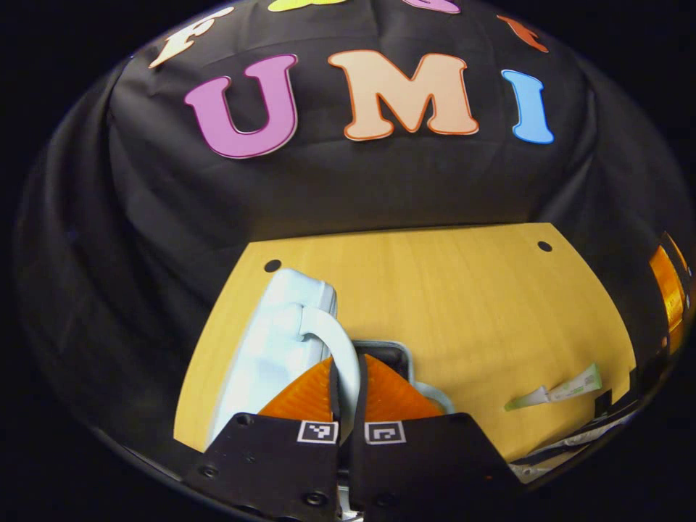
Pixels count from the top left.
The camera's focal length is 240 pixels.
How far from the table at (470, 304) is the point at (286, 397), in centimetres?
46.9 cm
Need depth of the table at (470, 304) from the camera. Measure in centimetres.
45.0 cm
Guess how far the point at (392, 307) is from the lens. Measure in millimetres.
481 mm
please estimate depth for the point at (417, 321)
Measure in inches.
17.5 in
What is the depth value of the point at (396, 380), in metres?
0.104 m
